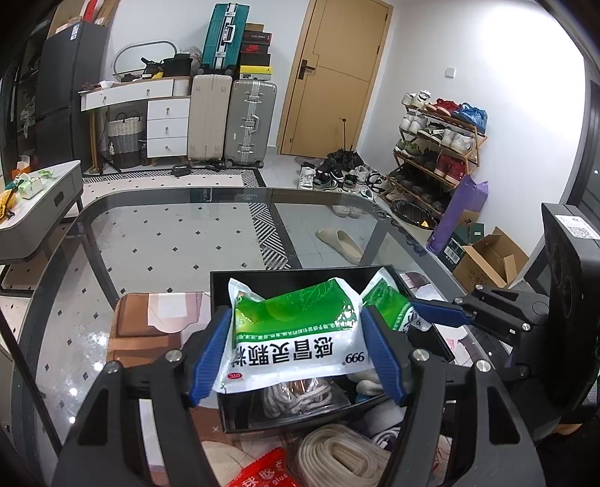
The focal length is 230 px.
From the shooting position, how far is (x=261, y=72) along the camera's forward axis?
139.3 cm

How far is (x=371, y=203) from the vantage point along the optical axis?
575mm

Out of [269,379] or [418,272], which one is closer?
[269,379]

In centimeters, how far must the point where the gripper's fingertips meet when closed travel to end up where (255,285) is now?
6.4

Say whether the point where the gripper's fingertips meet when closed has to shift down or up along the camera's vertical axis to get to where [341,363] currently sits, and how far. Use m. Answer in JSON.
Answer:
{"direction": "down", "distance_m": 0.022}

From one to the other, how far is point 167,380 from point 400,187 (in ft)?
6.113

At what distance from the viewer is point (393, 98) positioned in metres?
1.830

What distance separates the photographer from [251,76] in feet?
4.587

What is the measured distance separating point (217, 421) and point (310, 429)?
75mm

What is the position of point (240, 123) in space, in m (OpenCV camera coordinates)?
(-0.442, -0.964, 1.535)

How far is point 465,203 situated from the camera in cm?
110.3

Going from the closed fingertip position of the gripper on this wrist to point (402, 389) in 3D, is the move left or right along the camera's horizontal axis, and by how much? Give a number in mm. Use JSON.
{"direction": "right", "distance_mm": 37}

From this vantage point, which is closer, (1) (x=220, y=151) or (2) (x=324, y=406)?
(2) (x=324, y=406)

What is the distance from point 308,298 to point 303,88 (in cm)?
238.5

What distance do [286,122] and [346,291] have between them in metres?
2.361

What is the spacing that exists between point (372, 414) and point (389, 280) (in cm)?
11.7

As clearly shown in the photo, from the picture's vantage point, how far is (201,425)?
0.424 feet

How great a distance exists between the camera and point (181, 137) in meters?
1.474

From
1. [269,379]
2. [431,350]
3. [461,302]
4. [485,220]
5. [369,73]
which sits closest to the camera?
[269,379]

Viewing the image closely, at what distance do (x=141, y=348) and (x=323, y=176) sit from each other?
166.6 centimetres

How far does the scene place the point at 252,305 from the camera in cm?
11.8

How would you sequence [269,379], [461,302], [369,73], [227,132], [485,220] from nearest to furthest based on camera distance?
1. [269,379]
2. [461,302]
3. [485,220]
4. [227,132]
5. [369,73]

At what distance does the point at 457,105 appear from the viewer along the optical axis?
107.6 centimetres

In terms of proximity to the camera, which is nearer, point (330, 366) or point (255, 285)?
point (330, 366)

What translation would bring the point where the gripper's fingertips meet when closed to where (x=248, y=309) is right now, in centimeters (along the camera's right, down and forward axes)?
(-2.6, -0.3, -1.4)

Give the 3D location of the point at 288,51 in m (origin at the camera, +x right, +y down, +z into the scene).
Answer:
(-0.089, -1.864, 1.575)

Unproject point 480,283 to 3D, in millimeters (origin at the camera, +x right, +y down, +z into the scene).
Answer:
(1002, 192, 968)
